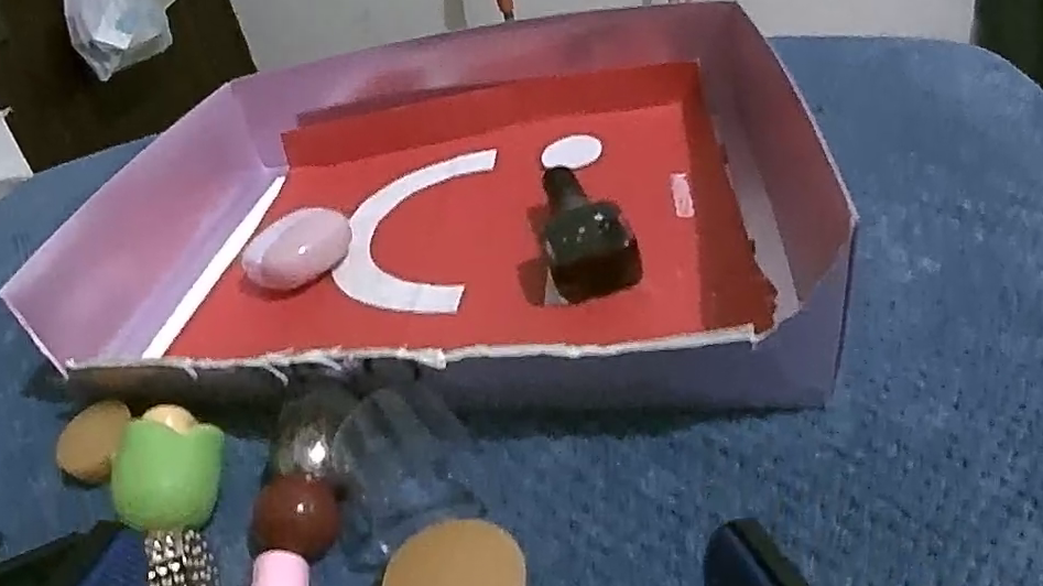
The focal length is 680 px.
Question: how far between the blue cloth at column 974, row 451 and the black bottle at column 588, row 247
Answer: My estimate is 155 mm.

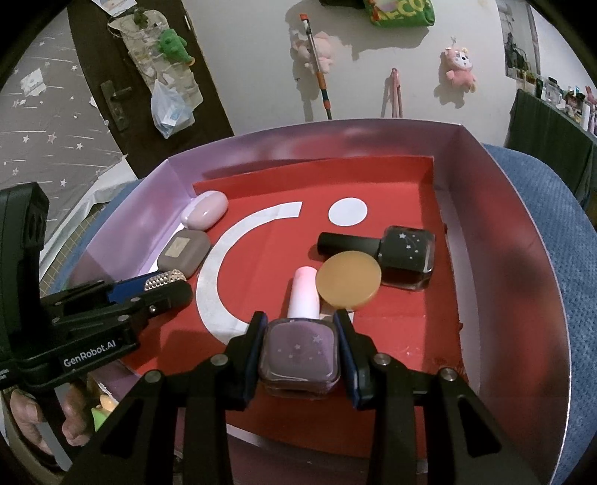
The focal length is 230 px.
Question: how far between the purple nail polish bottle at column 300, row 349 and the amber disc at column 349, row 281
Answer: My estimate is 50 mm.

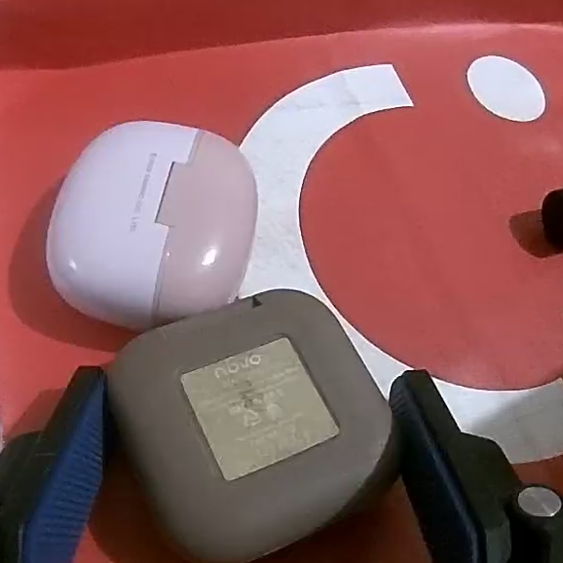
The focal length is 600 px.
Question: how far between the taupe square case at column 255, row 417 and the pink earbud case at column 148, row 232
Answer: My estimate is 45 mm.

